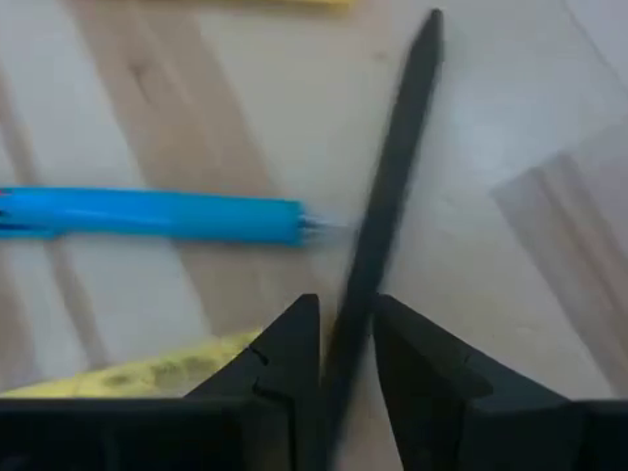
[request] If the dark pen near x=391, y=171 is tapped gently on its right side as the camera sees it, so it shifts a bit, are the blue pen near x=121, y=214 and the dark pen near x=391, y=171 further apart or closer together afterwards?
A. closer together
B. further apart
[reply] A
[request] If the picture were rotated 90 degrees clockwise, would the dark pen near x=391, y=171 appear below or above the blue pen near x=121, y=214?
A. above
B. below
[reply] B
